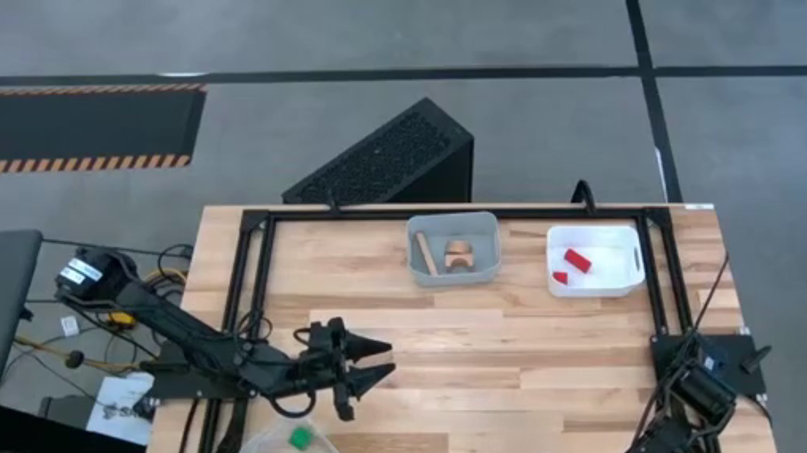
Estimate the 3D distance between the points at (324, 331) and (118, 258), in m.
0.309
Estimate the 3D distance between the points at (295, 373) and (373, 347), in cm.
12.9
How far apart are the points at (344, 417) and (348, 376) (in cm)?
6.2
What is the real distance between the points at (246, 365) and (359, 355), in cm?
19.0
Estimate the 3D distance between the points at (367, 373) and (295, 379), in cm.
11.0
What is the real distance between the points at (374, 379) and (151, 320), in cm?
33.2
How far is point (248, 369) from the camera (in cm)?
71.2
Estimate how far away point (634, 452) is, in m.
0.659
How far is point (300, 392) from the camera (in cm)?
79.4
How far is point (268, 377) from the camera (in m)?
0.706
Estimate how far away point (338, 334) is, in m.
0.868
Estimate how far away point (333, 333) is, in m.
0.842
